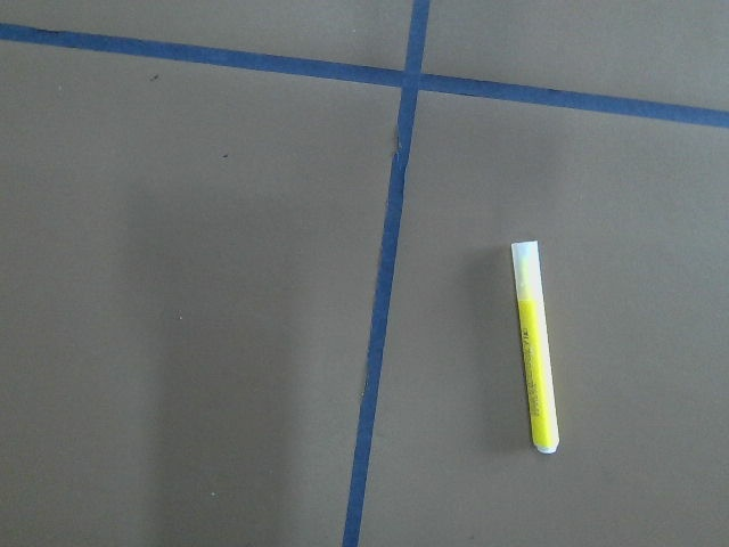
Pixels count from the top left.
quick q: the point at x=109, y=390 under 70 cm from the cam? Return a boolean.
true

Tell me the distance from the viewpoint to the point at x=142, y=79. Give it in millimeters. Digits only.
329

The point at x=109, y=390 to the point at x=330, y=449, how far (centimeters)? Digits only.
14.8

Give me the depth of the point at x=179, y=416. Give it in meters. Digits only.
0.341

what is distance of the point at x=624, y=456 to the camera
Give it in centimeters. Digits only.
34.0

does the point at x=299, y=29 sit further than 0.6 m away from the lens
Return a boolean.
false

